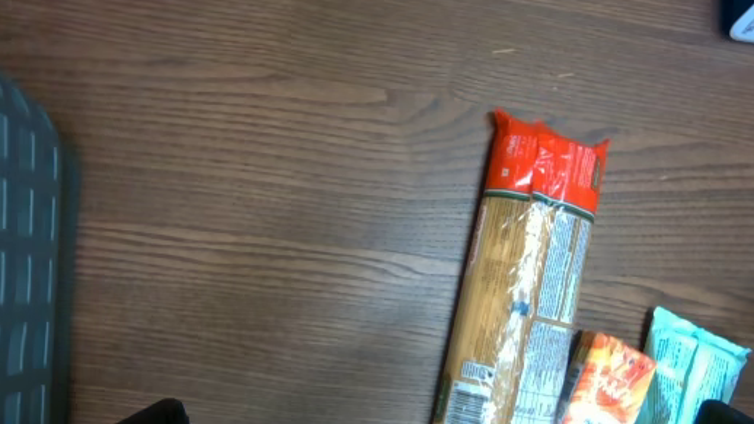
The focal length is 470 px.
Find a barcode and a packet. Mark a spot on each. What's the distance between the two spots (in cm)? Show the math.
Barcode: pixel (465, 423), depth ≈ 31.6 cm
Packet: pixel (700, 360), depth ≈ 34.8 cm
Offset across the image ≈ 18.1 cm
Depth offset = 34.8 − 31.6 = 3.2 cm
Straight-line distance = √(offset across the image² + depth offset²) = √(18.1² + 3.2²) = 18.4 cm
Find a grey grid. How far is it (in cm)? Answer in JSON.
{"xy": [12, 140], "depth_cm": 25.1}
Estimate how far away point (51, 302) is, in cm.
29.4
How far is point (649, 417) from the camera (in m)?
0.34
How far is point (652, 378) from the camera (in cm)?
34.6
